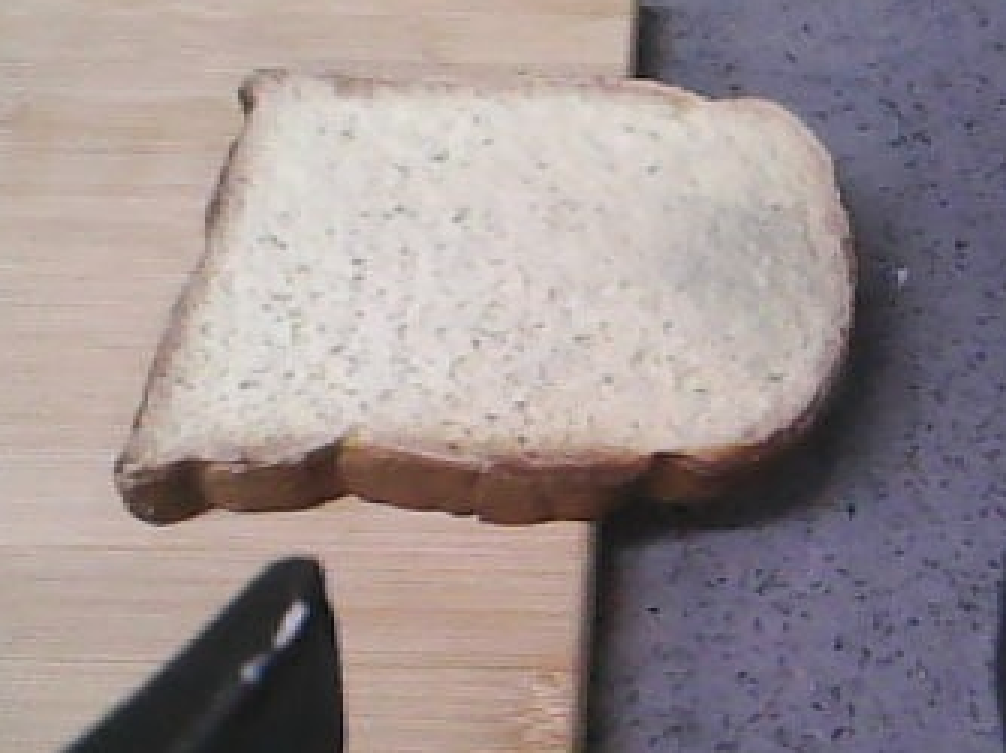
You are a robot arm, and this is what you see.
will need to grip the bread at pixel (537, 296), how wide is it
13.7 cm.
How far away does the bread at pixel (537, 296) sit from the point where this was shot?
30.2 cm.
